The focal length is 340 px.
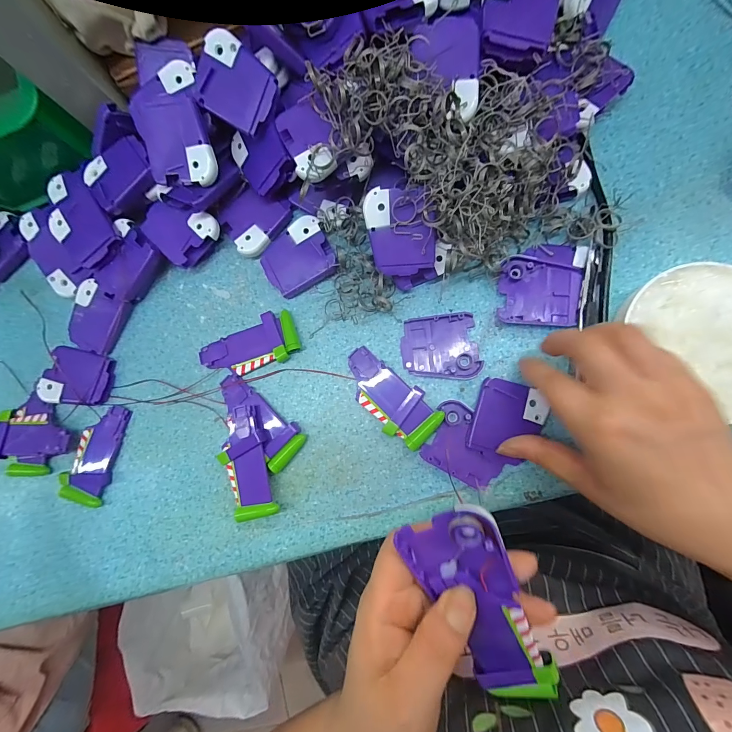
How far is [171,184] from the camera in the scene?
0.283 metres

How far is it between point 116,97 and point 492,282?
0.352m

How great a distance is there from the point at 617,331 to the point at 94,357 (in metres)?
0.413

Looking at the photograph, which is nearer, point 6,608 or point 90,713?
point 6,608

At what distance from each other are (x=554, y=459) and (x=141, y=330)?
1.183 ft

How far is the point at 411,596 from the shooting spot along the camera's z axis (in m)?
0.186

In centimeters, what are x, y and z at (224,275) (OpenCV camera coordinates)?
(-13.1, -8.4, 31.7)

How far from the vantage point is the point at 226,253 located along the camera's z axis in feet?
1.041

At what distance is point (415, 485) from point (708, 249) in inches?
11.27

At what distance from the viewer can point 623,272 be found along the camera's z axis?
26.6 cm

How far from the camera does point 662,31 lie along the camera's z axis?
0.281 metres

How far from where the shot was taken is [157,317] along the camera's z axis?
1.056 ft

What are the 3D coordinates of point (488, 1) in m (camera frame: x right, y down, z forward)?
(0.085, -0.254, 0.238)

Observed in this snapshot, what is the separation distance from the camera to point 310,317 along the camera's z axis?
0.302 meters

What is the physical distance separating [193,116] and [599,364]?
33.4 cm

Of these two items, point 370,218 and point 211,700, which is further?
point 211,700

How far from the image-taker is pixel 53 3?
240 millimetres

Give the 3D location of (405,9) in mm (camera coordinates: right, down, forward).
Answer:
(28, -258, 248)

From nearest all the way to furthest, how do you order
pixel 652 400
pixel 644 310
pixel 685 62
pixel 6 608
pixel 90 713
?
pixel 652 400 → pixel 644 310 → pixel 685 62 → pixel 6 608 → pixel 90 713

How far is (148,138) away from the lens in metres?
0.271

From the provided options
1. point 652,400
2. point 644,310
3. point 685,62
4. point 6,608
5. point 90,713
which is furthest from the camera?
point 90,713

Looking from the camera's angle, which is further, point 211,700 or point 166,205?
point 211,700

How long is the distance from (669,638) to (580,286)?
0.233 m
